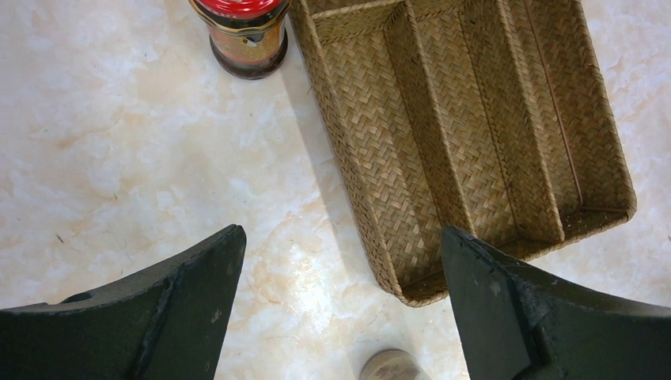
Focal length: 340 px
fingers to the red-lidded jar near (245, 21) how far
a) 3.1 in
b) 5.5 in
b

Fingertips to the brown woven tray near (457, 83), what's the distance?
a) 10.7 in
b) 46.0 in
c) 95.4 in
d) 22.2 in
a

